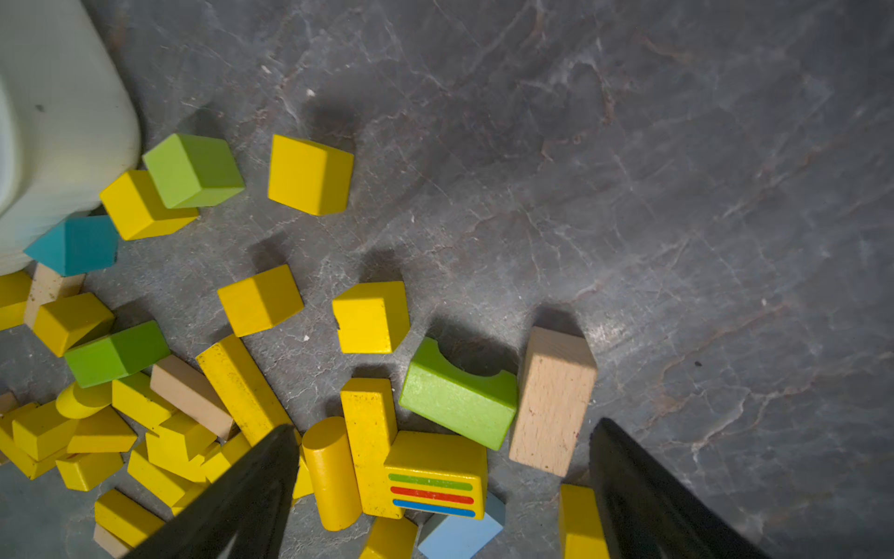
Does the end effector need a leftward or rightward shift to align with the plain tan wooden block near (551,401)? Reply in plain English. That's right.
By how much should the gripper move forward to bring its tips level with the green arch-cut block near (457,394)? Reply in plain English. 5.5 cm.
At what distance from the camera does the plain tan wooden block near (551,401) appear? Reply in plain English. Maybe 14.9 cm.
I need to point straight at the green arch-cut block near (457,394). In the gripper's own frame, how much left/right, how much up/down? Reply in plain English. Aligning the claw with the green arch-cut block near (457,394) in the gripper frame takes 0.8 cm to the right and 3.7 cm down.
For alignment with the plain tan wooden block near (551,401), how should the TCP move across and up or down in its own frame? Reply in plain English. It's 5.3 cm to the right and 3.1 cm down in the gripper's frame.
